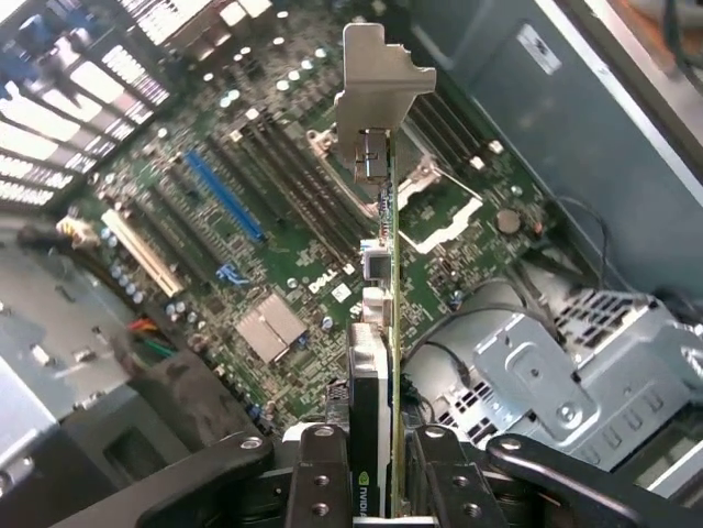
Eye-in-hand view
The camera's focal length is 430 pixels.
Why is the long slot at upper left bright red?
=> It isn't red; it's blue.
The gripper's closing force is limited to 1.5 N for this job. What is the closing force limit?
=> The closing force limit is 1.5 N.
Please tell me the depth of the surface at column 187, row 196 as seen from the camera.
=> 0.359 m
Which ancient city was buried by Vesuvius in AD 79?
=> Pompeii was buried by the eruption of Vesuvius in AD 79.
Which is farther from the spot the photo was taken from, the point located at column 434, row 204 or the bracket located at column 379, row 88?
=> the point located at column 434, row 204
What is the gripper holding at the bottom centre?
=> A graphics card
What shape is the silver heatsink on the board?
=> Square
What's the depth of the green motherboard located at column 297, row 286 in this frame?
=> 0.362 m
